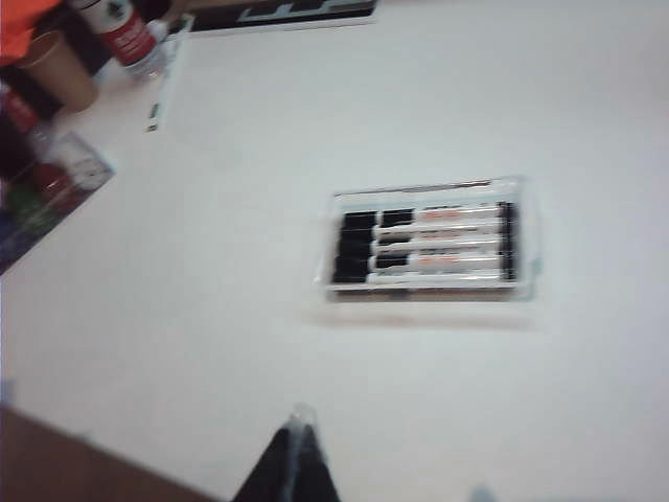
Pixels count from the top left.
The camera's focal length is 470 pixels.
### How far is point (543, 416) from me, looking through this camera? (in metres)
Its depth is about 0.311 m.

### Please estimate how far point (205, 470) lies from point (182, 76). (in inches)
Around 21.3 in.

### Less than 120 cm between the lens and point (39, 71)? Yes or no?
Yes.

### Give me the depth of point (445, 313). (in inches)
14.6 in.

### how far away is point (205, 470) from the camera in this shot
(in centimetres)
Point (205, 470) sits about 36.1 cm away.

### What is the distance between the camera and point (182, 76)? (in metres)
Point (182, 76) sits about 0.686 m away.

